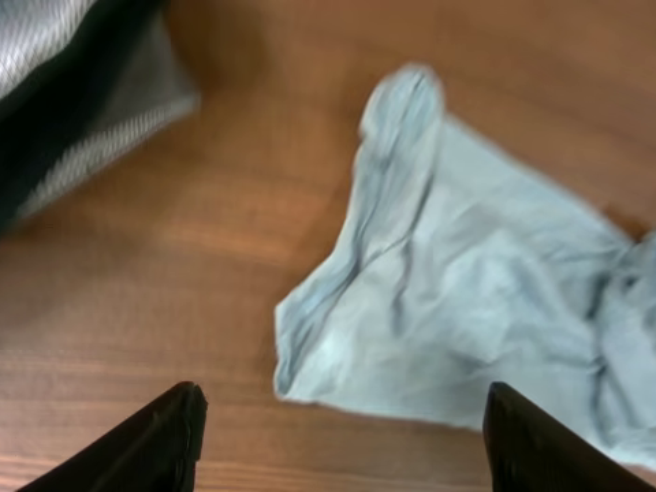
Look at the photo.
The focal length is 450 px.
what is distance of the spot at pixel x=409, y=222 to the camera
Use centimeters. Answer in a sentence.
The estimated depth of the spot at pixel x=409, y=222 from the camera is 27.7 cm.

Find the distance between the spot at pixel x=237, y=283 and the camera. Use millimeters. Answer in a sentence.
The camera is separated from the spot at pixel x=237, y=283 by 261 mm.

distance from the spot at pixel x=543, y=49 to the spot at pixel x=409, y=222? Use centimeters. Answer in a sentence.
A straight line from the spot at pixel x=543, y=49 to the spot at pixel x=409, y=222 would be 18.1 cm long.

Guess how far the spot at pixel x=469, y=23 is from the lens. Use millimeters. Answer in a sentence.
The range from the camera to the spot at pixel x=469, y=23 is 308 mm.

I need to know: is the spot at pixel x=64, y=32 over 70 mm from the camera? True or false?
true

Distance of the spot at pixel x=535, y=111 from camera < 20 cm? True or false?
false

